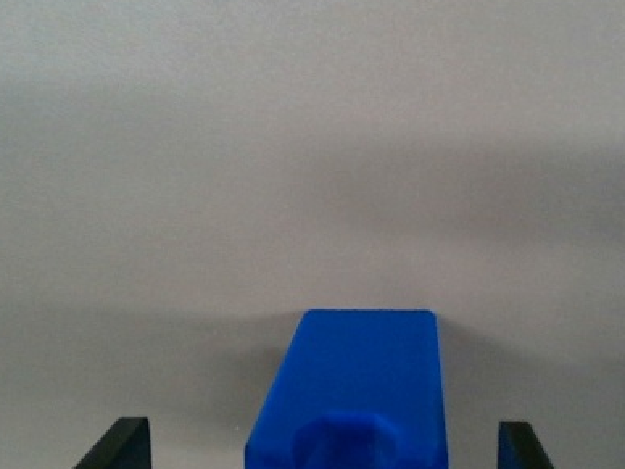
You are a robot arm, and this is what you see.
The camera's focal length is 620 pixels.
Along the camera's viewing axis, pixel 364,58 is 19 cm out.
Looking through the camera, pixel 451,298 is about 21 cm away.
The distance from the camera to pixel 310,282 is 21 cm.
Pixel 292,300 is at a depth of 21 cm.
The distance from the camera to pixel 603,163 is 19 cm.
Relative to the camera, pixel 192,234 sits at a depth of 21 cm.
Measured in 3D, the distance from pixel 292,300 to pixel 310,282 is 1 cm.
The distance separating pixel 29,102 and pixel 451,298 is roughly 15 cm.
